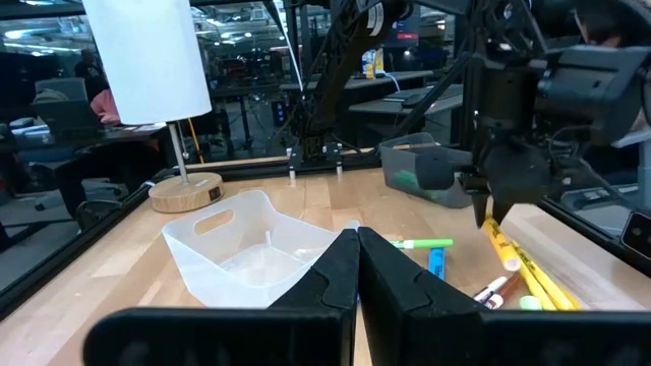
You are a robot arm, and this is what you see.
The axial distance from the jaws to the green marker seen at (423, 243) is twenty-seven centimetres.
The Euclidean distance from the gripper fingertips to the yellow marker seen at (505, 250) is thirty-five centimetres.
